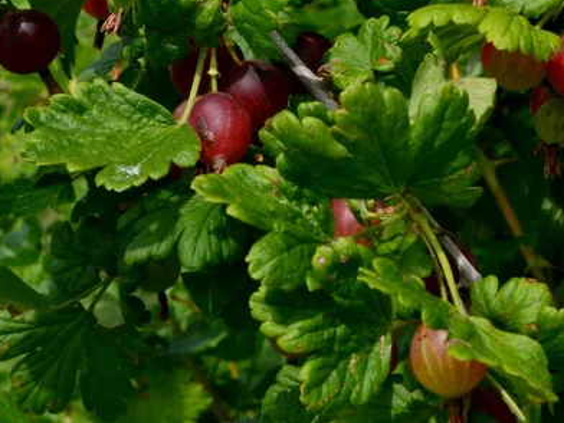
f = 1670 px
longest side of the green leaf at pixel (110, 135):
4 cm.
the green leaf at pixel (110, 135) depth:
40 cm.
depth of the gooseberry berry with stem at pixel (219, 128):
39 cm.
